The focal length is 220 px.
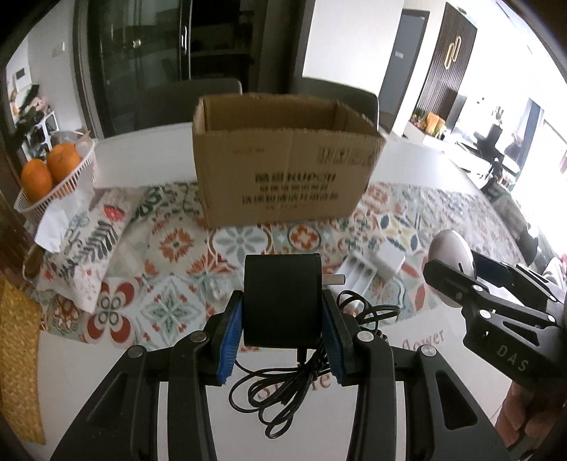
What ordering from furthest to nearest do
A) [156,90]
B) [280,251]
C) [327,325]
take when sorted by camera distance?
[156,90] → [280,251] → [327,325]

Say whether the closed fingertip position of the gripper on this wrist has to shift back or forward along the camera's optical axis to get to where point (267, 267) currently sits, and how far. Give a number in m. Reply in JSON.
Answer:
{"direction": "back", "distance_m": 0.019}

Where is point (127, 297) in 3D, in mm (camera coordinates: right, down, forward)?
(-200, 73, 225)

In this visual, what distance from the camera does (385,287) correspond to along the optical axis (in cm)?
28.1

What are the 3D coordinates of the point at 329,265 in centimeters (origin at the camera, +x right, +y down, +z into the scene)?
(6.7, 3.4, 29.4)

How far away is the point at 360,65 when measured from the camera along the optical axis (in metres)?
1.036

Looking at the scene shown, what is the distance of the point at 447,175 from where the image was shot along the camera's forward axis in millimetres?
557

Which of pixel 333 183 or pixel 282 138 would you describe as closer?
pixel 282 138

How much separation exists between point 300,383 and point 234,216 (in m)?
0.230

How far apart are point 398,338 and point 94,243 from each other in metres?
0.421

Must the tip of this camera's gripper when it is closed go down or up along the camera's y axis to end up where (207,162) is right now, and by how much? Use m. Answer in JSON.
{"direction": "up", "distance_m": 0.118}

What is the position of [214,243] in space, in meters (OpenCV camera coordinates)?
(-0.092, 0.003, 0.293)

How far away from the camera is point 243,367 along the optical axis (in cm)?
20.2

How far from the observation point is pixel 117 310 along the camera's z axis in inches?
8.34

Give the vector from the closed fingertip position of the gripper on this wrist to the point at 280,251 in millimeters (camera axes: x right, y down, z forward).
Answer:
(0, -21, 168)

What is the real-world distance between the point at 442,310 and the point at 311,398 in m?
0.243

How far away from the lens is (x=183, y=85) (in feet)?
1.621

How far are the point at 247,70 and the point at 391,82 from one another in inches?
112.67

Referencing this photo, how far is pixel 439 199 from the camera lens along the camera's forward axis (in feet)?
1.472

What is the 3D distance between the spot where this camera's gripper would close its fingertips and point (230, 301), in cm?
3.6

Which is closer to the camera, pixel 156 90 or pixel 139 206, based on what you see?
pixel 139 206

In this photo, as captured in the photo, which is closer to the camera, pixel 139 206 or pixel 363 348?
pixel 363 348

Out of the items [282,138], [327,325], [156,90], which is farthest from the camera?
[156,90]

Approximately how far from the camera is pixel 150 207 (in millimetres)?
320

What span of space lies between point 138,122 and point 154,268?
1.900 ft

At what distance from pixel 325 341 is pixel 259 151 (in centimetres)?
19.3

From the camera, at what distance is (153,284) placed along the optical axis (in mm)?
242
